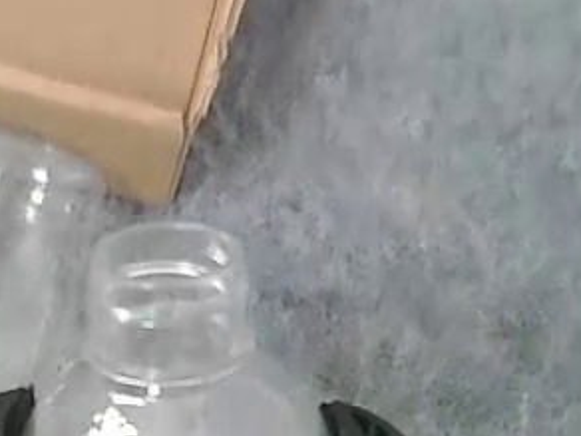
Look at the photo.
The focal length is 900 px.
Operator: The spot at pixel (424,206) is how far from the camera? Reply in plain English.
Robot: Roughly 25.0 cm from the viewpoint.
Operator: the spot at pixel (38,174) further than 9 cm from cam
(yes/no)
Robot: yes
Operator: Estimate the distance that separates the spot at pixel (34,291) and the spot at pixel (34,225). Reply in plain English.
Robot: It's about 1.7 cm.
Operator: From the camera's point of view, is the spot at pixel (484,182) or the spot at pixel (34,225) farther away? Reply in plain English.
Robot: The spot at pixel (484,182), it's more distant.
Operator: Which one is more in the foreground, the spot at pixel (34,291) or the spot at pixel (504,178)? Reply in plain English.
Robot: That would be the spot at pixel (34,291).
